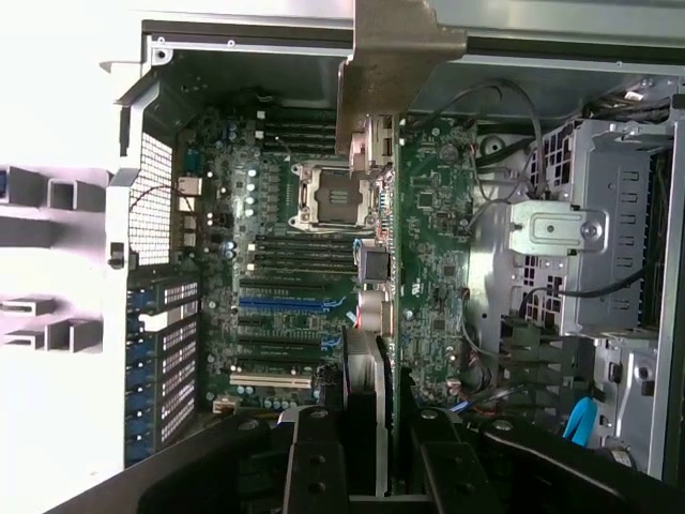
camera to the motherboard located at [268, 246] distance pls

448 mm

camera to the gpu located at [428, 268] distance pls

452 mm

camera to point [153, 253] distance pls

377 mm

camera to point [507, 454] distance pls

97 mm

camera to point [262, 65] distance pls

329 mm

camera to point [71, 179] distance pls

463 mm

